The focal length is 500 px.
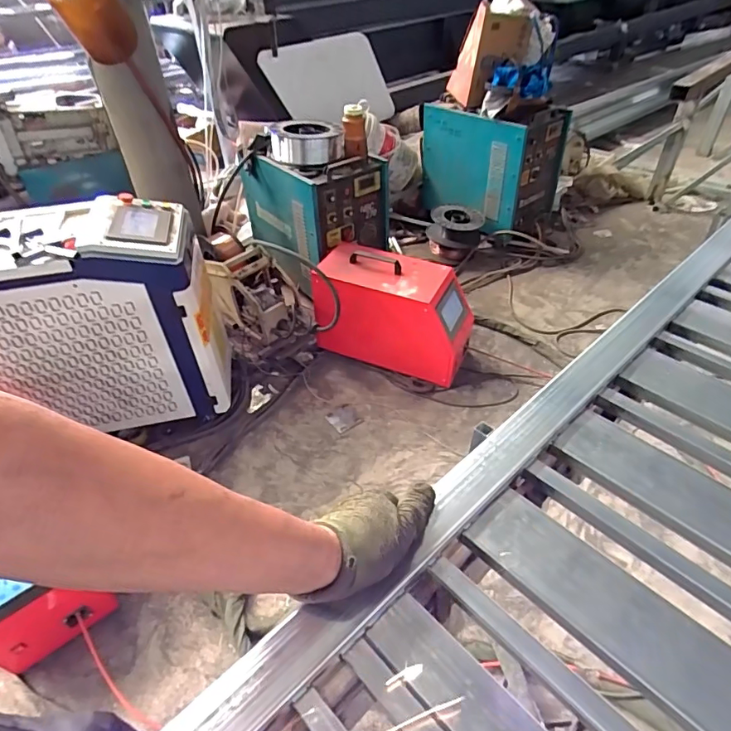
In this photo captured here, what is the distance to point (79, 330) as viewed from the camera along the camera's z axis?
54.08 inches

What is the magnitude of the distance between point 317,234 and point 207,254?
43.2 cm

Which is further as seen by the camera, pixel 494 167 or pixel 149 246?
pixel 494 167

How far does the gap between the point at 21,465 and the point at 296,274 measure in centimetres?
193.9

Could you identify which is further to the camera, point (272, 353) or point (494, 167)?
point (494, 167)

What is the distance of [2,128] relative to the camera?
6.003 ft

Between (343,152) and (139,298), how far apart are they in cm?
106.6

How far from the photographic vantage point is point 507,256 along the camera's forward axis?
2.601 metres

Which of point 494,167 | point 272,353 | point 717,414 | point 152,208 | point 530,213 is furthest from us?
point 530,213

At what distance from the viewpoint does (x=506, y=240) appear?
2683 mm

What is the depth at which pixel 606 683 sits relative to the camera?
40.4 centimetres

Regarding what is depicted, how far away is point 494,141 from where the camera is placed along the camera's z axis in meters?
2.387

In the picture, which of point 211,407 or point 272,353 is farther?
point 272,353

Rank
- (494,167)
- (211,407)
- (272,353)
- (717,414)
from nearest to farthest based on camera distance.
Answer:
(717,414) < (211,407) < (272,353) < (494,167)

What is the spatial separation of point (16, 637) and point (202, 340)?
854 millimetres

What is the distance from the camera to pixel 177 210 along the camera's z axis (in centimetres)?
154.1

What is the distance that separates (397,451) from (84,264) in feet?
3.504

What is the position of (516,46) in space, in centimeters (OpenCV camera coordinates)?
(72.5, -152.8, 238.2)

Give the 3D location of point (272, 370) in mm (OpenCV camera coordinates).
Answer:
(-369, 21, 1964)

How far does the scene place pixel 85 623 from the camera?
1205 millimetres

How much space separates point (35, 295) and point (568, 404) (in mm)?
1316

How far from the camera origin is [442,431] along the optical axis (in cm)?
171.2

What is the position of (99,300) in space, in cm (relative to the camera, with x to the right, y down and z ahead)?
(-71.6, -17.5, 133.8)
